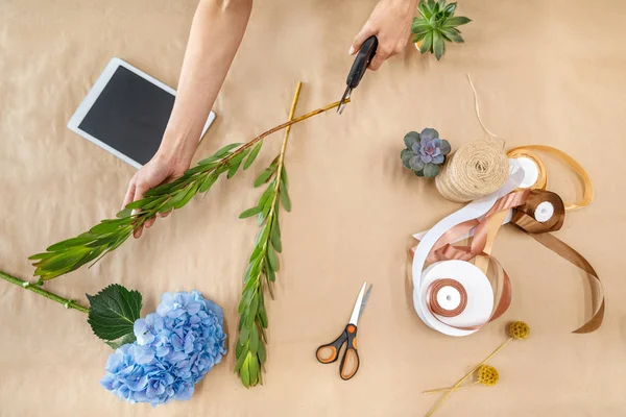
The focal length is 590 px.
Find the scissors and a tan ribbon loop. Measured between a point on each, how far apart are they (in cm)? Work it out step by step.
Scissors: pixel (344, 338), depth: about 119.5 cm
Tan ribbon loop: pixel (544, 171), depth: about 127.0 cm
Offset in the image plane: about 54.8 cm
Depth offset = 127.0 - 119.5 = 7.5 cm
Straight-line distance = sqrt(offset in the image plane^2 + depth offset^2) = sqrt(54.8^2 + 7.5^2) = 55.3 cm
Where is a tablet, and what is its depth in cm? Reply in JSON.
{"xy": [126, 113], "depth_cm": 127.1}
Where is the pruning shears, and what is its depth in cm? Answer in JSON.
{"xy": [359, 68], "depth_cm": 107.1}
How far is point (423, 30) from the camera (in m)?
1.310
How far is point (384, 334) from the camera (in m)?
1.212
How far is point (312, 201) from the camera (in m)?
1.257
